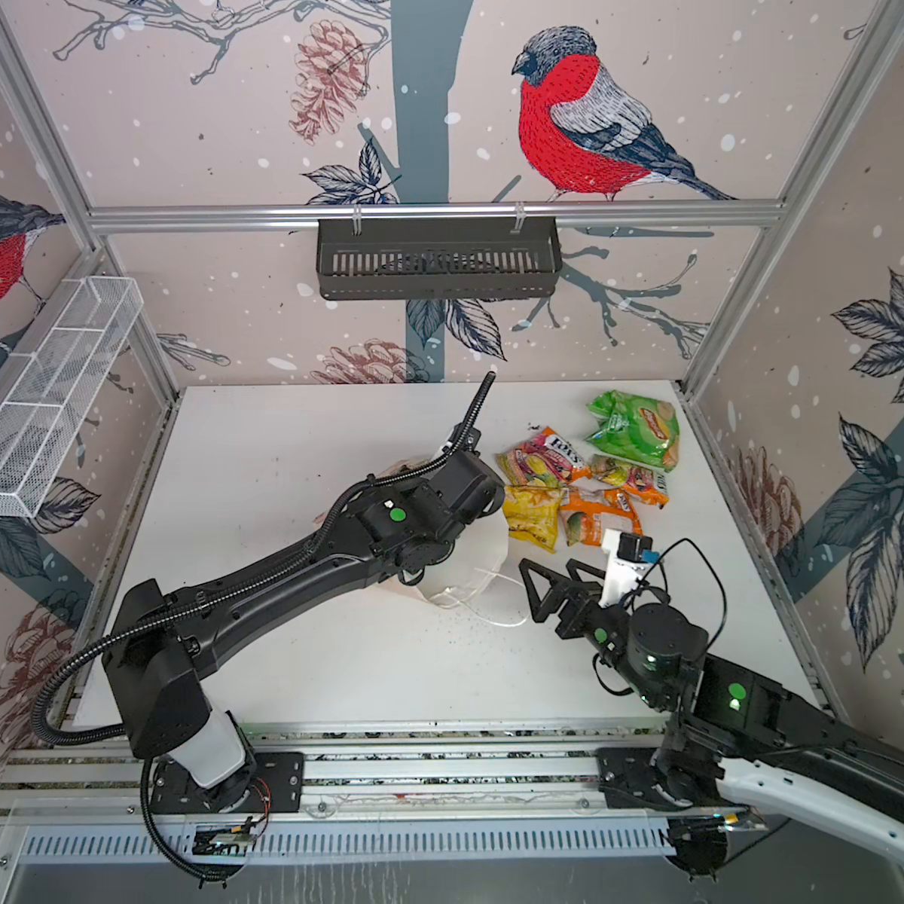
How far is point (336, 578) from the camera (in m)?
0.484
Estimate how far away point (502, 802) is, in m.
0.731
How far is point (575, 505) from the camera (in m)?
0.988
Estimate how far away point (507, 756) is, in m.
0.776
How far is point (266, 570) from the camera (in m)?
0.474
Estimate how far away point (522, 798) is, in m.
0.734
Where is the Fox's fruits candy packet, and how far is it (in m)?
(549, 458), 1.062 m
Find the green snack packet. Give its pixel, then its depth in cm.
(644, 428), 104.3 cm
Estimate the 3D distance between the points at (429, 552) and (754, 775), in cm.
45.2
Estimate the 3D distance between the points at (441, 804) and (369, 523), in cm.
45.9
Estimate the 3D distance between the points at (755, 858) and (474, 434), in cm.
64.6
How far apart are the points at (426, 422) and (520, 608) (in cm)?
43.3
